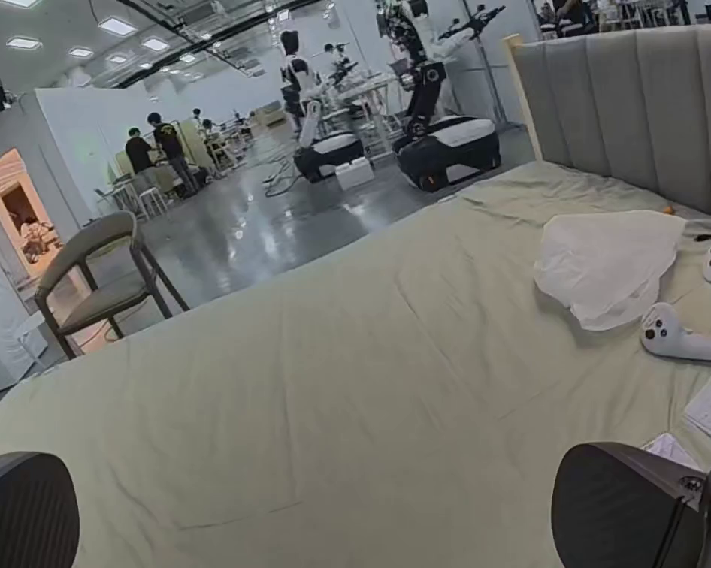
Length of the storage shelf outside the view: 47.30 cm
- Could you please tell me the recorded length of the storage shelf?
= The storage shelf's recorded length is 47.30 cm.
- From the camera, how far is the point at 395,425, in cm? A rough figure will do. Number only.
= 58
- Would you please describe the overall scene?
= A bed with a pale green sheet fills the foreground of a large, brightly lit indoor space with a shiny grey floor. Behind it are a chair and black-and-white robots on wheeled bases. Several people can be seen around tables in the background.
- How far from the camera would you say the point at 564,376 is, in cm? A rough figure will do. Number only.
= 54
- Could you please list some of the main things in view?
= Bed, chair, robots, people, tables, white bag, game-style controller
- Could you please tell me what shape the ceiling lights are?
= The ceiling lights are flat, four-sided panels.
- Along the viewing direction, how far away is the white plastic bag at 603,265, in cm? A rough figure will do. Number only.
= 60
